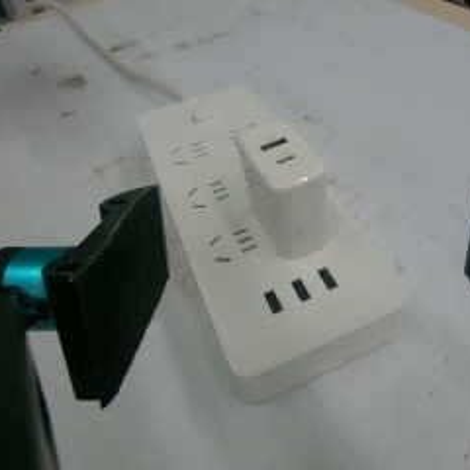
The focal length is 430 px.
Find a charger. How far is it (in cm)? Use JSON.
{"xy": [286, 190], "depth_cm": 18.0}
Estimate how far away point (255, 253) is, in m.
0.21
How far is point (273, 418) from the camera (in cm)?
19.1
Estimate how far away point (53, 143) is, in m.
0.34
